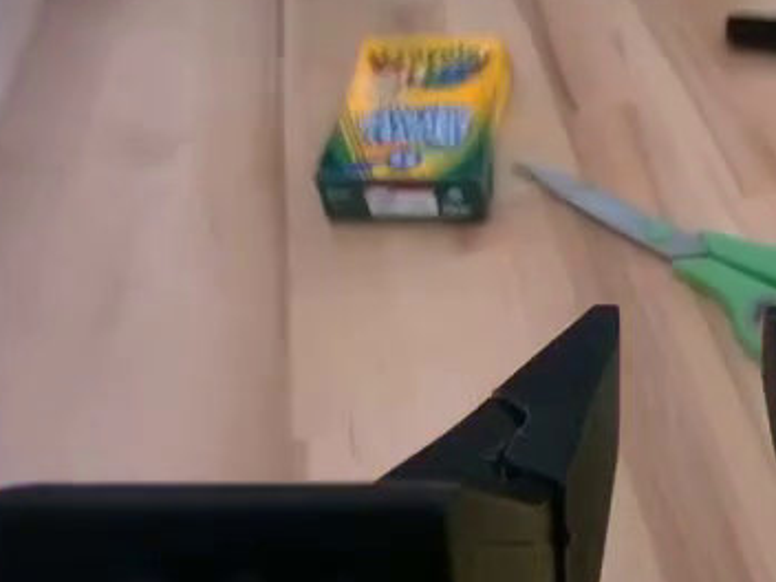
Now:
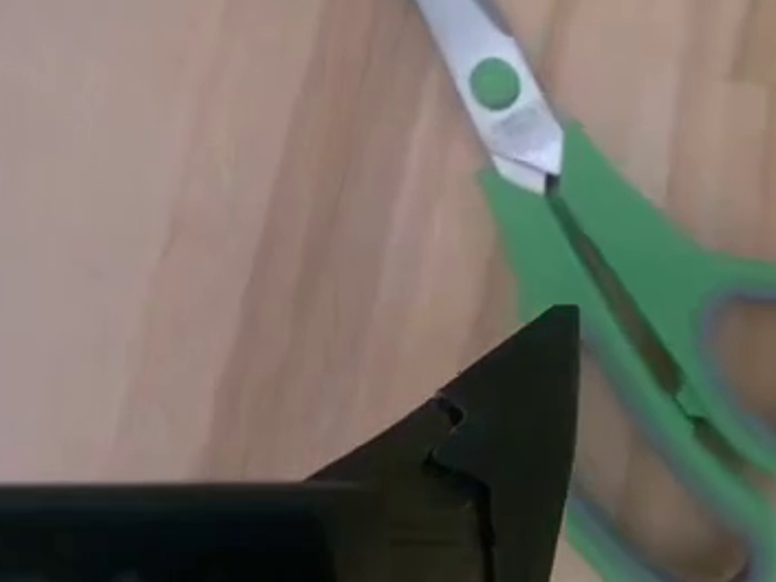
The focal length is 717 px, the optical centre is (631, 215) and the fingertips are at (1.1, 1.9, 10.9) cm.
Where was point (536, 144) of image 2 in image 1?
[686, 243]
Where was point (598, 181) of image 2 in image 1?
[725, 242]
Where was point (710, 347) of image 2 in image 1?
out of view
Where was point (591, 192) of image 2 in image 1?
[725, 246]
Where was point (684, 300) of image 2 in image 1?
out of view
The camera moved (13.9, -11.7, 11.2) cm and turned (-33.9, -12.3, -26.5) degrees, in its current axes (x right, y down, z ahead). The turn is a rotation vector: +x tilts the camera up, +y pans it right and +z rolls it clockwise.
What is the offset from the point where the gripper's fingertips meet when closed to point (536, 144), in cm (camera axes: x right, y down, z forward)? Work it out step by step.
Match in image 1: (686, 243)
Lens distortion: small
Without the rotation = (686, 243) rotated by (33.9, 12.3, 26.5) degrees = (957, -149)
Shift in x = 957 - 536 = 421 px
Pixels from centre = 957 - 631 = 326 px
Depth = (focal length * move right - pixels from centre * move ahead) / shift = (717 * 13.9 - 326 * 11.2) / 421 = (9966.3 - 3651.2) / 421 = 6315.1 / 421 = 15.0 cm
Right of the camera = (x - centre x) * depth / focal length = (536 - 631) * 15.0 / 717 = -2.0 cm
Down from the camera = (y - centre y) * depth / focal length = (144 - 215) * 15.0 / 717 = -1.5 cm
Offset = (right, down, depth) - fingertips = (-2.0, -1.5, 15.0) - (1.1, 1.9, 10.9) = (-3.1, -3.4, 4.1) cm
Between the fingers? no
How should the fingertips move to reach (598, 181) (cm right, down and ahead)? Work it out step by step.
Match in image 1: (725, 242)
Lens distortion: small
Without the rotation = (725, 242) rotated by (33.9, 12.3, 26.5) degrees = (1000, -129)
Shift in x = 1000 - 598 = 402 px
Pixels from centre = 1000 - 631 = 369 px
Depth = (focal length * move right - pixels from centre * move ahead) / shift = (717 * 13.9 - 369 * 11.2) / 402 = (9966.3 - 4132.8) / 402 = 5833.5 / 402 = 14.5 cm
Right of the camera = (x - centre x) * depth / focal length = (598 - 631) * 14.5 / 717 = -0.7 cm
Down from the camera = (y - centre y) * depth / focal length = (181 - 215) * 14.5 / 717 = -0.7 cm
Offset = (right, down, depth) - fingertips = (-0.7, -0.7, 14.5) - (1.1, 1.9, 10.9) = (-1.8, -2.6, 3.6) cm
Between the fingers? no
